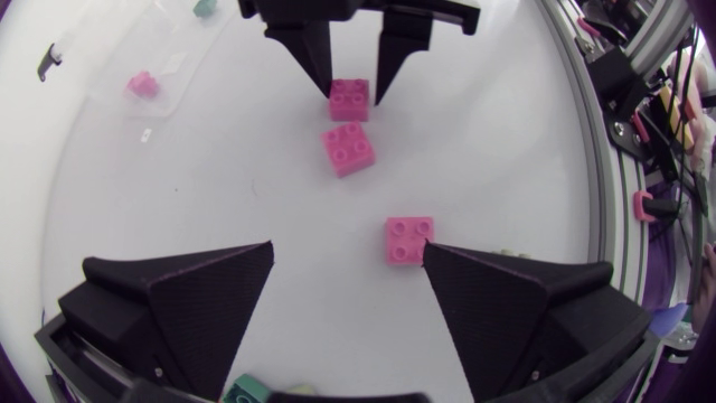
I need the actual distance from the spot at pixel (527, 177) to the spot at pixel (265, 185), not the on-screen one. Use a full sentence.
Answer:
The distance separating the spot at pixel (527, 177) and the spot at pixel (265, 185) is roughly 22.5 cm.
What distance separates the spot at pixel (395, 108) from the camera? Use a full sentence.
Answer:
The photo places the spot at pixel (395, 108) at a depth of 21.1 cm.
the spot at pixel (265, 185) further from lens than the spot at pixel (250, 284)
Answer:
yes
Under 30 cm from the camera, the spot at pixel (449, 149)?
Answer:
yes
